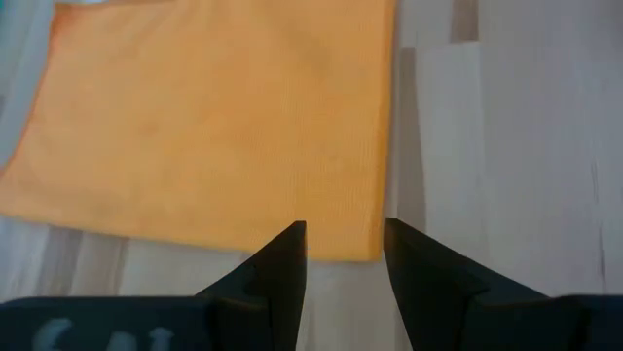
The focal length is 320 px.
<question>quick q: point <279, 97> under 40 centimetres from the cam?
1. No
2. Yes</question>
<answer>2. Yes</answer>
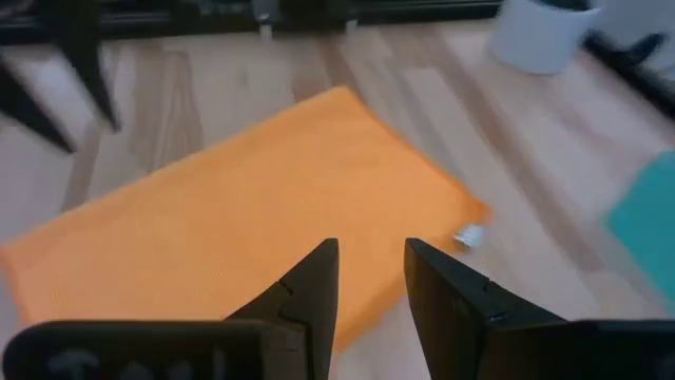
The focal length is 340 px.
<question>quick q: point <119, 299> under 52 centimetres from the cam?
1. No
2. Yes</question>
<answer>2. Yes</answer>
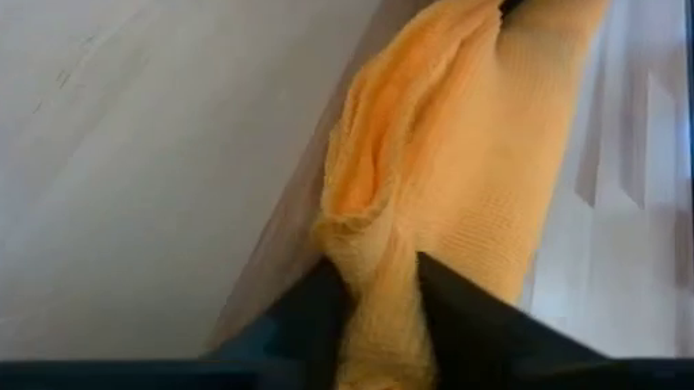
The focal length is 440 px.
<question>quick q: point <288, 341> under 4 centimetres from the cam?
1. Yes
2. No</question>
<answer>2. No</answer>
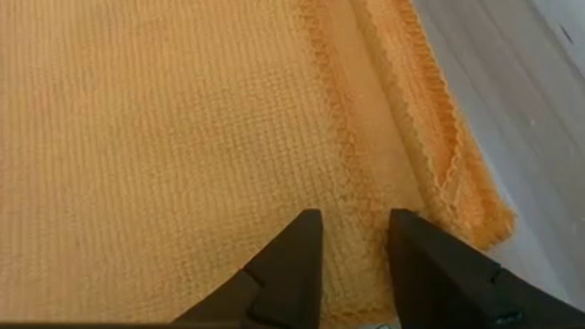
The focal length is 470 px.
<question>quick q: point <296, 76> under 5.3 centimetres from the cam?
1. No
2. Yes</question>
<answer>1. No</answer>
